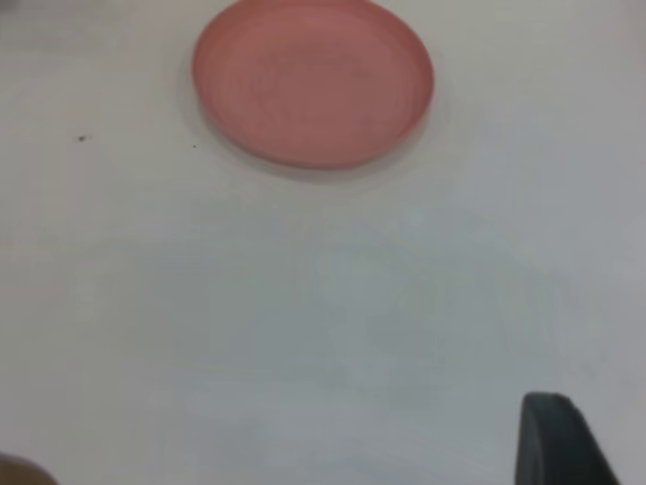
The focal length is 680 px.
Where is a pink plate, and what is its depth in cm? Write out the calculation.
Position in the image: (313, 84)
Edges: (193, 84), (434, 84)
Apparent size = 434 − 193 = 241 px
True size ≈ 20.4 cm
Distance = focal length × true size / apparent size = 680 × 20.4 / 241 = 57.6 cm
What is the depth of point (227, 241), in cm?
50.3
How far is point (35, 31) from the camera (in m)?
0.593
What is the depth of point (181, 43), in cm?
60.2
